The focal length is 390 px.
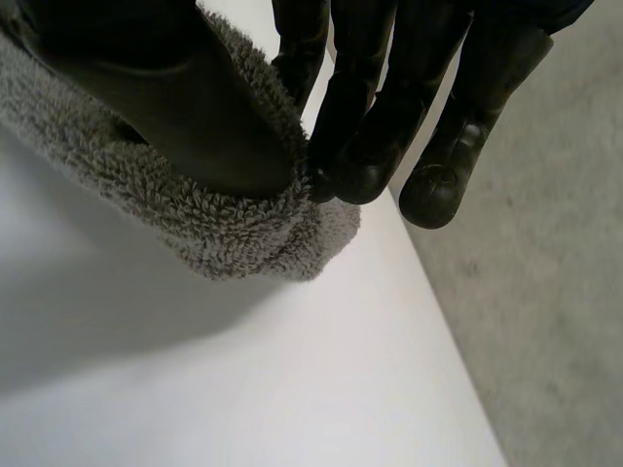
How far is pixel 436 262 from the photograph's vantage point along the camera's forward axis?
65.2 centimetres

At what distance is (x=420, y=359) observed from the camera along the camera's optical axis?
50.0cm

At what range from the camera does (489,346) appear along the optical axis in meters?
0.605

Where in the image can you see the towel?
(243,229)

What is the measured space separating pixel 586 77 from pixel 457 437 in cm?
53.2

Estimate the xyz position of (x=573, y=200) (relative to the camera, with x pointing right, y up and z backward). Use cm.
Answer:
(38.5, 4.3, -55.1)

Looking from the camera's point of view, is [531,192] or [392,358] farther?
[531,192]

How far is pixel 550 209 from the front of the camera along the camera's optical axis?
1.856 ft

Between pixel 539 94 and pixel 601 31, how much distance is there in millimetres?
106

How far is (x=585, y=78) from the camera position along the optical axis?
21.52 inches

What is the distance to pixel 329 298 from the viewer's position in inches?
15.51

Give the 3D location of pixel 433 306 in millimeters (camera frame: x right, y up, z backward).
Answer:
(203, -124, -620)

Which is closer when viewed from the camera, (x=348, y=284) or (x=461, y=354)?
(x=348, y=284)

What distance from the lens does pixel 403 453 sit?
37.4 cm

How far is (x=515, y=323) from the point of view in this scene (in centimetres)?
58.6

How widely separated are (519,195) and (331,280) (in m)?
0.365

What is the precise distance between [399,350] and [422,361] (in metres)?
0.063
